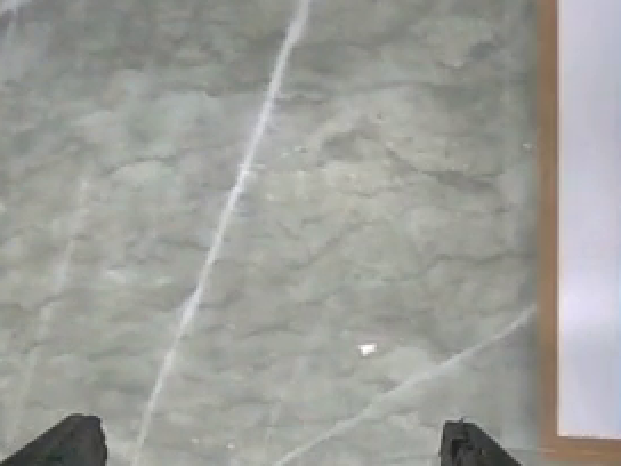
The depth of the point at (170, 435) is 27 centimeters.
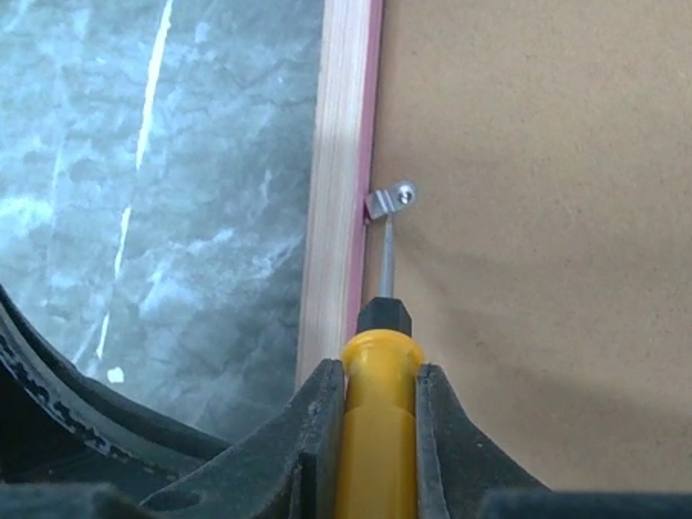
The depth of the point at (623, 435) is 17 centimeters.
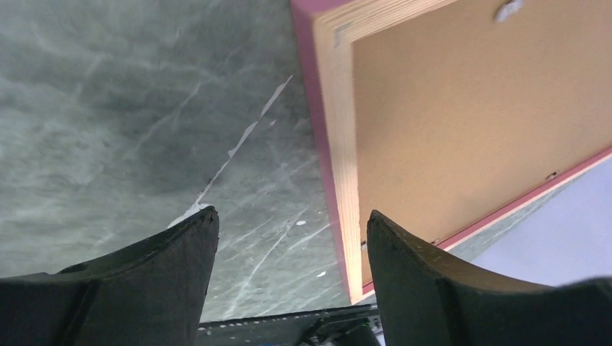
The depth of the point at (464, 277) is 7 centimeters.
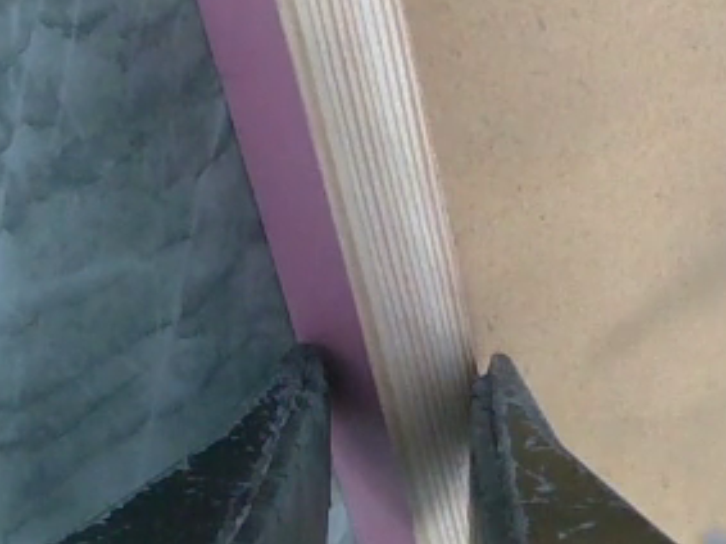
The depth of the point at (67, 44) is 12 centimeters.
